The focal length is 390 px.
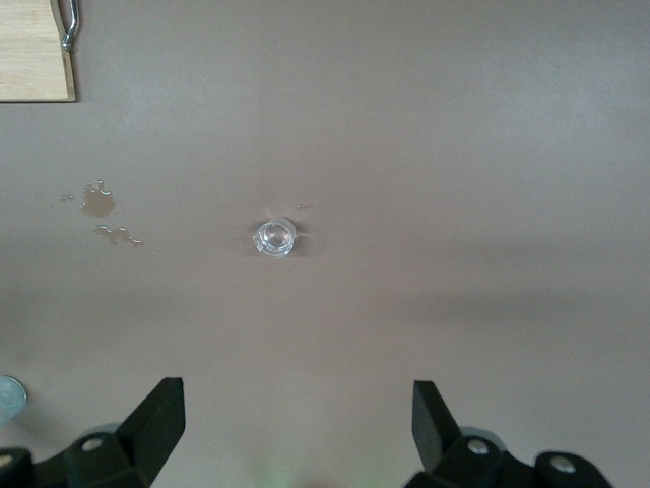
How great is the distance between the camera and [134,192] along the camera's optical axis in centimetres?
55.3

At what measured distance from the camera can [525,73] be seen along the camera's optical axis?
1.657 feet

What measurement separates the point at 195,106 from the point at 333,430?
0.534m

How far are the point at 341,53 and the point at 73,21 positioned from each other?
13.57 inches

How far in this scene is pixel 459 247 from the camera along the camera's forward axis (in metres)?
0.561

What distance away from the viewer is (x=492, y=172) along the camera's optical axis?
1.757ft

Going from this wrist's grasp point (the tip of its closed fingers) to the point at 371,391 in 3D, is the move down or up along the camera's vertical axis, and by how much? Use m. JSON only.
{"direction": "down", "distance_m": 0.171}

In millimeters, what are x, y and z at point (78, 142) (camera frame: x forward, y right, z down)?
(538, -344, -142)

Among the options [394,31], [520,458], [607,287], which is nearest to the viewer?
[394,31]

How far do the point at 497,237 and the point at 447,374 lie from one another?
225 millimetres

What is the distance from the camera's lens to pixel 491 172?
1.757 feet

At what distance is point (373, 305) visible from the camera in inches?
23.03

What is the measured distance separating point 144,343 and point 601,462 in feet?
2.502

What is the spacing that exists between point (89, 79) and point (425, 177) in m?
0.468

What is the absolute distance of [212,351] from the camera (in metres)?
0.609

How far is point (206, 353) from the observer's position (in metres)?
0.610

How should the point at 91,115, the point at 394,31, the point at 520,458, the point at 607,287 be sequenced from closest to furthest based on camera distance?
the point at 394,31 < the point at 91,115 < the point at 607,287 < the point at 520,458

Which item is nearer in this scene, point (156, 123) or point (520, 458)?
point (156, 123)

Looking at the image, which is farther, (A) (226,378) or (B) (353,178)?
(A) (226,378)

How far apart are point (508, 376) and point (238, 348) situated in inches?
16.60

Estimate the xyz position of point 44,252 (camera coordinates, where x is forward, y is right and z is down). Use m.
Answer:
(0.577, -0.420, 0.010)

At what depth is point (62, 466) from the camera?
10.4 cm

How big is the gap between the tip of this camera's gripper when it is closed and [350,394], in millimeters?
492

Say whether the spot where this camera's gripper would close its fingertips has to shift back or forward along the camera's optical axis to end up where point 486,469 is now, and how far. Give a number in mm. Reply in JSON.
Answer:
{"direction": "back", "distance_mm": 67}

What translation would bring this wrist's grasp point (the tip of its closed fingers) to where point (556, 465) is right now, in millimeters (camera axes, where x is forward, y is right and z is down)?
(-67, 67, -5)

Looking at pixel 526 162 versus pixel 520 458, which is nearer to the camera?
pixel 526 162

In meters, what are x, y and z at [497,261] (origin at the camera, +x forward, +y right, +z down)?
(0.565, 0.244, 0.023)
